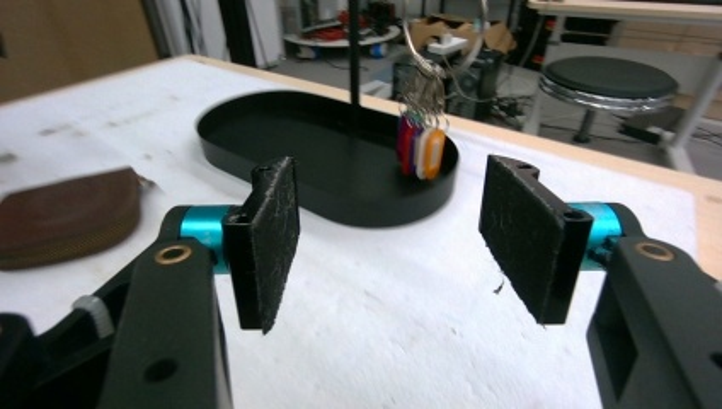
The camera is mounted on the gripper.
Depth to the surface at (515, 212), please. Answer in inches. Maybe 3.7 inches.
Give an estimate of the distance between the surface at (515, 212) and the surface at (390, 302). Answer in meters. 0.164 meters
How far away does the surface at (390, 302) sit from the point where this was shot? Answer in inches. Estimated at 9.6 inches.
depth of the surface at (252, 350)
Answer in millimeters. That's 218 millimeters.
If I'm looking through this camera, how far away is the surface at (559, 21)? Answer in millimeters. The depth is 1457 millimeters.
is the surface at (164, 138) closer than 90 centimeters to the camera Yep
